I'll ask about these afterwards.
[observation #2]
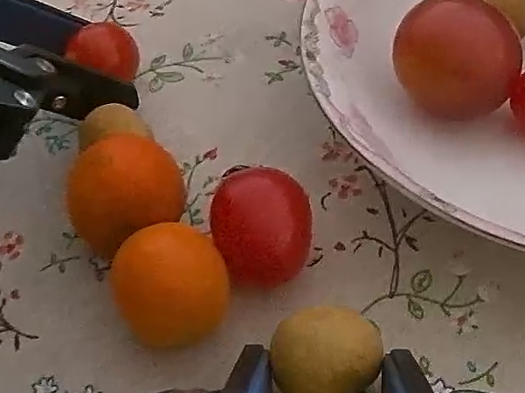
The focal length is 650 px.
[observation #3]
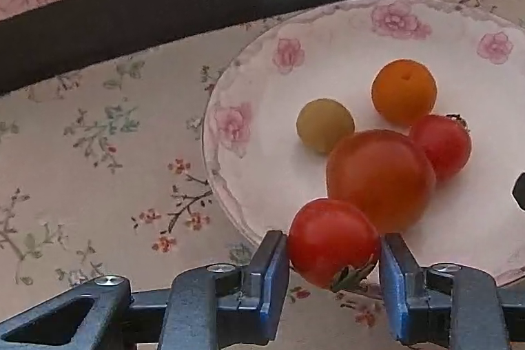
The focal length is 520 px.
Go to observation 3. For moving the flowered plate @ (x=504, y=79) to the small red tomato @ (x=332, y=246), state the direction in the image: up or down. down
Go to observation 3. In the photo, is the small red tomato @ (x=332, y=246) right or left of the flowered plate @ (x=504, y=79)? left
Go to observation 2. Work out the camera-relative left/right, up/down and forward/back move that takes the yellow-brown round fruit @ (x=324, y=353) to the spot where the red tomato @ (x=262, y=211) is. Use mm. left 17, then up 31, then forward 39
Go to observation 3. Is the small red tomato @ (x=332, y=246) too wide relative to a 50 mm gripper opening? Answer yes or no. No.
